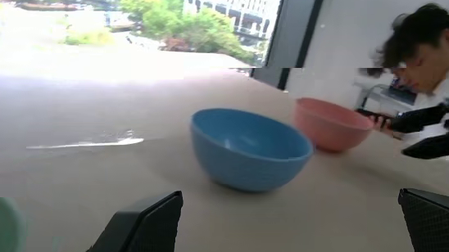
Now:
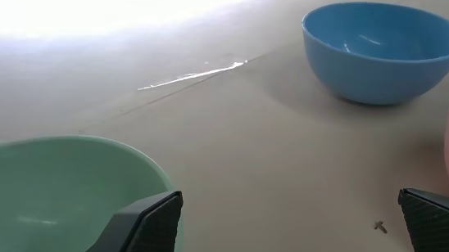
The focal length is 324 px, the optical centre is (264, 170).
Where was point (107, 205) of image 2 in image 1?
out of view
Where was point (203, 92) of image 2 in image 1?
[92, 162]
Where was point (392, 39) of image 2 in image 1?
[263, 142]
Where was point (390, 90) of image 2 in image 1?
[251, 178]
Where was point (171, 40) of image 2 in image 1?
[73, 115]
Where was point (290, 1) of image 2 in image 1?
[193, 102]
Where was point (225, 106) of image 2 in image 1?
[110, 176]
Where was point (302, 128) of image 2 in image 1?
hidden
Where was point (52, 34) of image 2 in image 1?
out of view
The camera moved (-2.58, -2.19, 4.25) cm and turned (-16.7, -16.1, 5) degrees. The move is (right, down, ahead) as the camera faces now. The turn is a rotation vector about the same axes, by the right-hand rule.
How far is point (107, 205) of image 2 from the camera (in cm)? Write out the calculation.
Match in image 1: out of view, so can't triangulate
Depth ≈ 16.6 cm
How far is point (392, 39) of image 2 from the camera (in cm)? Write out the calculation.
Match in image 1: (263, 142)
Lens distortion: small
With the camera's turn undone = (263, 142) rotated by (16.7, 16.1, -5) degrees = (353, 34)
Shift in x = 353 − 392 = -39 px
Pixels from centre = 353 − 264 = 89 px
Depth = (focal length × move right − pixels from centre × move ahead) ÷ shift = (324 × (-2.58) − 89 × 4.25) ÷ (-39) = (-835.92 − 378.25) ÷ (-39) = -1214.17 ÷ (-39) = 31.1 cm
